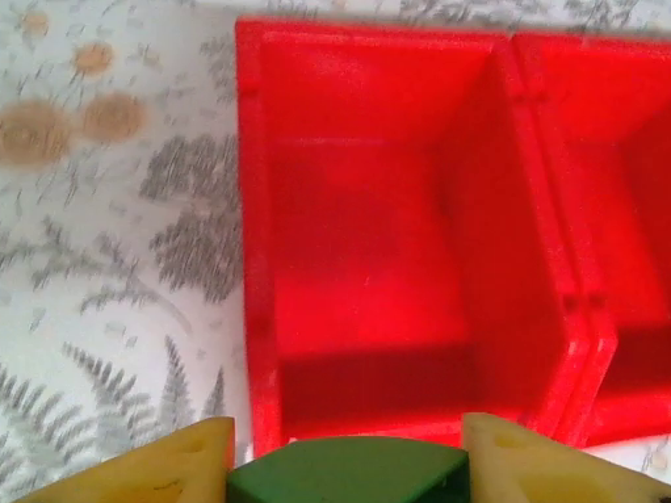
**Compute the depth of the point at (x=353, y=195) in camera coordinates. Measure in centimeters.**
about 27.0 centimeters

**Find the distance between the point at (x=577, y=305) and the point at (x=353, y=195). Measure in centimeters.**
about 12.6 centimeters

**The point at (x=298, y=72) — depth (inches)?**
about 8.7 inches

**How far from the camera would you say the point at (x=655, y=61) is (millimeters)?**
about 239 millimeters

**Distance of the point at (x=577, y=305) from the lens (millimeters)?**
about 184 millimeters

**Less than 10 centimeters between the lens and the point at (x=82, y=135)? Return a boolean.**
false

